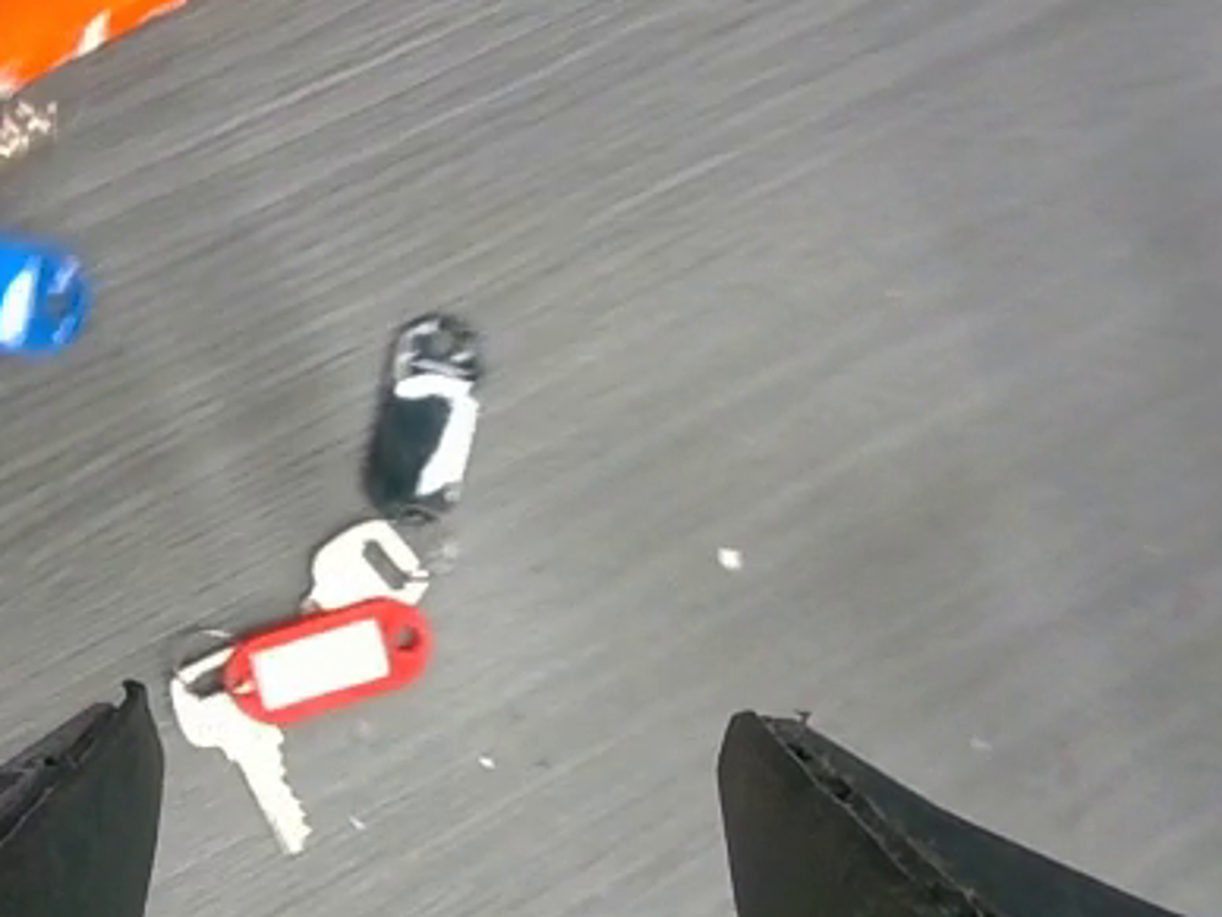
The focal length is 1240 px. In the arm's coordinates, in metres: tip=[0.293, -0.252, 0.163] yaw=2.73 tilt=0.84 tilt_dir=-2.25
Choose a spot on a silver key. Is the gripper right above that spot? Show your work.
Silver key: at (212, 723)
Going straight down, the gripper lands at: (285, 624)
Offset right in the picture ≈ -0.015 m
Offset up in the picture ≈ -0.022 m
Picture right, in the arm's axes = (cos(yaw), sin(yaw)) = (cos(2.73), sin(2.73)) = (-0.916, 0.400)
Picture up, in the arm's axes = (-sin(yaw), cos(yaw)) = (-0.400, -0.916)
Move = offset right * picture right + offset up * picture up = -0.015 * (-0.916, 0.400) + (-0.022) * (-0.400, -0.916) = (0.023, 0.014) m
Target = tip + move = (0.293, -0.252) + (0.023, 0.014) = (0.316, -0.238) m
Distance to move = sqrt(0.023^2 + 0.014^2) = 0.027 m
Lined up (within 0.02 m)? 0.027 >= 0.02, so no
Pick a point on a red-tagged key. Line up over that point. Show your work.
Red-tagged key: at (332, 660)
Going straight down, the gripper lands at: (285, 624)
Offset right in the picture ≈ 0.011 m
Offset up in the picture ≈ -0.008 m
Picture right, in the arm's axes = (cos(yaw), sin(yaw)) = (cos(2.73), sin(2.73)) = (-0.916, 0.400)
Picture up, in the arm's axes = (-sin(yaw), cos(yaw)) = (-0.400, -0.916)
Move = offset right * picture right + offset up * picture up = 0.011 * (-0.916, 0.400) + (-0.008) * (-0.400, -0.916) = (-0.007, 0.012) m
Target = tip + move = (0.293, -0.252) + (-0.007, 0.012) = (0.286, -0.240) m
Distance to move = sqrt((-0.007)^2 + 0.012^2) = 0.014 m
Lined up before the move (within 0.02 m)? 0.014 < 0.02, so yes
